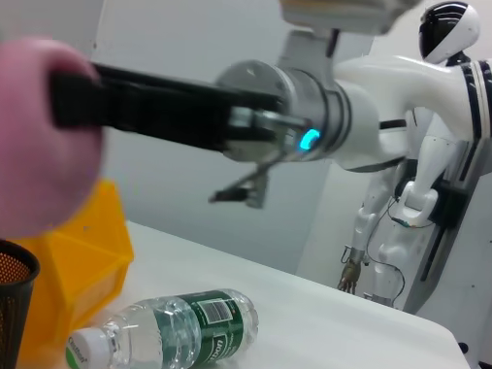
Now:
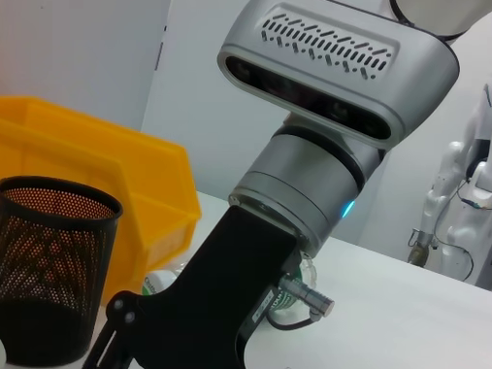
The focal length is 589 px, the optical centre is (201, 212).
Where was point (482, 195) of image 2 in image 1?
[411, 214]
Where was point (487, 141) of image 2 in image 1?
[415, 160]
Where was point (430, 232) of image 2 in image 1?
[362, 249]
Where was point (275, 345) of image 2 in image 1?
out of view
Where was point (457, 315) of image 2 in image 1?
[399, 349]
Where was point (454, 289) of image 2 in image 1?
[394, 320]
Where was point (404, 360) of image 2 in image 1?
out of view
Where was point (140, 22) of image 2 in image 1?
[65, 44]
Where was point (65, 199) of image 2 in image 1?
out of view
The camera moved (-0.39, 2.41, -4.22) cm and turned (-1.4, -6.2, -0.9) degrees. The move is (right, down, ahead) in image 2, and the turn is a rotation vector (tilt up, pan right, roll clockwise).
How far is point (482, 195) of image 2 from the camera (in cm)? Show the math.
In image 1: (411, 214)
Lens distortion: small
With the camera's turn undone = (411, 214) rotated by (1.4, 6.2, 0.9) degrees = (486, 203)
Shift in y = 203 - 195 = 8 px, too small to triangulate
Estimated depth ≈ 175.1 cm
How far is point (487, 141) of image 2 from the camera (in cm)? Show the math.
In image 1: (415, 160)
Lens distortion: small
With the camera's turn undone = (415, 160) rotated by (1.4, 6.2, 0.9) degrees = (492, 147)
Shift in y = 147 - 141 = 6 px, too small to triangulate
Estimated depth ≈ 194.4 cm
